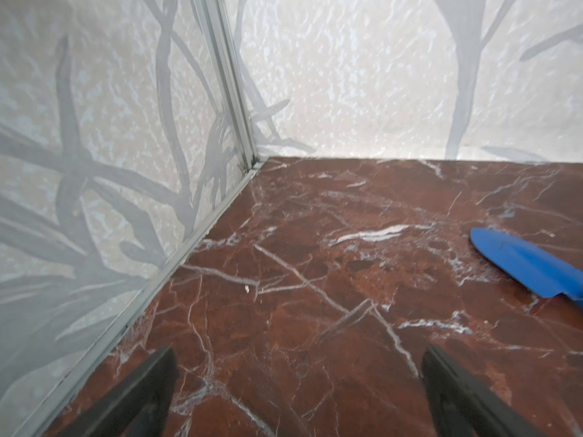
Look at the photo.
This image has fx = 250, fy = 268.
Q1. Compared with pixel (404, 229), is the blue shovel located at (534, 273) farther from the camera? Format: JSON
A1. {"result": false}

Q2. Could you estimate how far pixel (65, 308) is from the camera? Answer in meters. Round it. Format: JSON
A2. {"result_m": 0.27}

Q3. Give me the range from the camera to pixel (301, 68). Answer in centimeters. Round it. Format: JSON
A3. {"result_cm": 43}

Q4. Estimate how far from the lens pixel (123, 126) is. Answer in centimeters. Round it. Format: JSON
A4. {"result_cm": 31}

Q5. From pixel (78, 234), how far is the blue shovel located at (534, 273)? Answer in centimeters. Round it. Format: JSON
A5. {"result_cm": 45}

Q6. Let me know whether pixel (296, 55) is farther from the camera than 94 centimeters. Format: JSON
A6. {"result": false}

